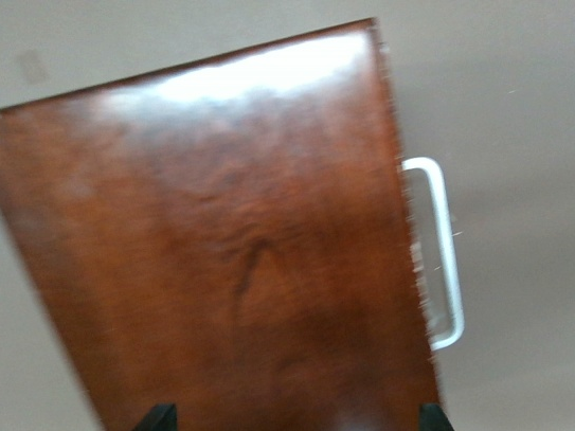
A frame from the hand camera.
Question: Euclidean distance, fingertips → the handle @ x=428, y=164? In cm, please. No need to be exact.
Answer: Roughly 37 centimetres.

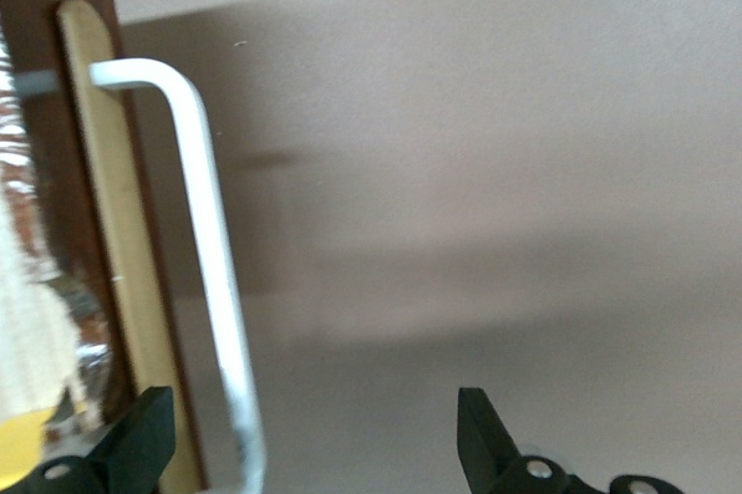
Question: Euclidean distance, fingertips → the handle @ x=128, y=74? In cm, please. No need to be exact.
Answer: Roughly 12 centimetres.

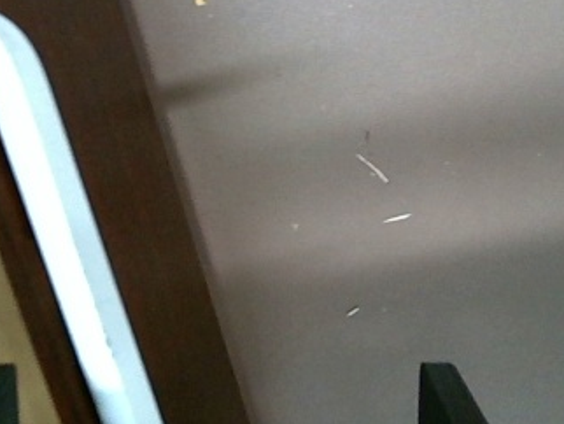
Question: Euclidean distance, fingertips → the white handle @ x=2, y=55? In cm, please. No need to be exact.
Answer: Roughly 9 centimetres.

